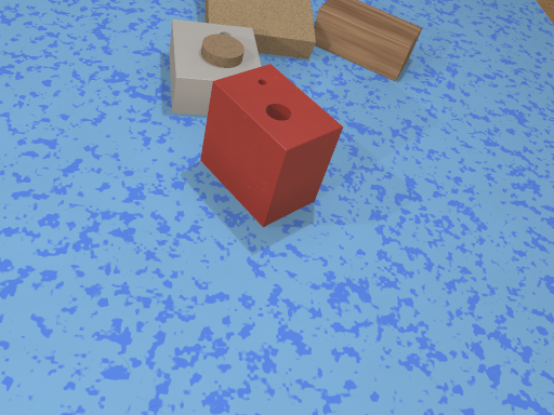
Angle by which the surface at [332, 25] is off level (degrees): 90
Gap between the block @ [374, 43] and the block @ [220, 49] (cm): 8.1
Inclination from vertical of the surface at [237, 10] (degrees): 76
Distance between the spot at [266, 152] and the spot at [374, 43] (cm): 24.2
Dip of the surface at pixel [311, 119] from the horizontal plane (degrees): 0
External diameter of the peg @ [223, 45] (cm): 3.4
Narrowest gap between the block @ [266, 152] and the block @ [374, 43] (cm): 16.9
